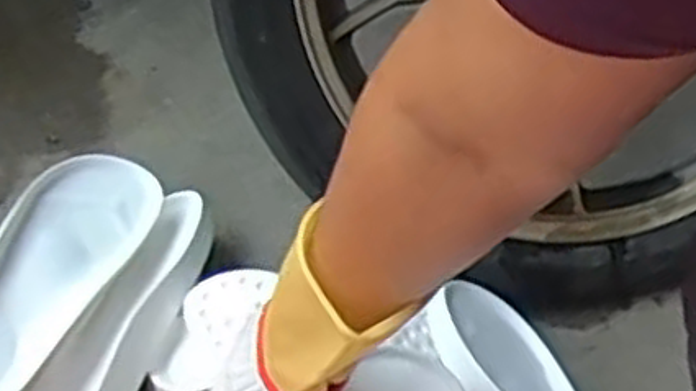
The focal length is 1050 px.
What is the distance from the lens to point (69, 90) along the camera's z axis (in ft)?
3.44

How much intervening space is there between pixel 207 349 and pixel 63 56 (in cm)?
44.0

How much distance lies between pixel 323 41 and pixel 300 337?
12.08 inches

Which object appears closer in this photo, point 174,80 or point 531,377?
point 531,377

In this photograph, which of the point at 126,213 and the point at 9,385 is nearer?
the point at 9,385

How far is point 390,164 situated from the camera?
17.24 inches

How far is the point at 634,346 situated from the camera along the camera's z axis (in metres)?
0.87

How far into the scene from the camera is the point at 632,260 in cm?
86.8

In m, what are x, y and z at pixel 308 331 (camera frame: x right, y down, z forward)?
(-0.020, 0.068, 0.529)

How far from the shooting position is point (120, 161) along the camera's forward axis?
85.4cm

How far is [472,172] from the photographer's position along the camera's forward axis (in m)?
0.42

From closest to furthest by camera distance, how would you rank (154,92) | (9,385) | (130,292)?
(9,385), (130,292), (154,92)

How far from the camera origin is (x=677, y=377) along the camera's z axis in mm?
851

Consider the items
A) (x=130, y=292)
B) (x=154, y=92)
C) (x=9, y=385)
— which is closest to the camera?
(x=9, y=385)

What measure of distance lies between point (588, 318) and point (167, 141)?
41.9cm

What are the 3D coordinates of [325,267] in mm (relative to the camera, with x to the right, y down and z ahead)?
(-11, 34, 502)

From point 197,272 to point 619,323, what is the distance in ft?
1.15

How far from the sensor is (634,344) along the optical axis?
0.87 metres

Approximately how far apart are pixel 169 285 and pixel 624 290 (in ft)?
1.23

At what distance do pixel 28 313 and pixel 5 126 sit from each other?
0.31m

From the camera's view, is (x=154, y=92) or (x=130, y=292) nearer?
(x=130, y=292)

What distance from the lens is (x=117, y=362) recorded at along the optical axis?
0.79 meters

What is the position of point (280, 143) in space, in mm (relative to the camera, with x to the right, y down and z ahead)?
(-50, -39, 776)
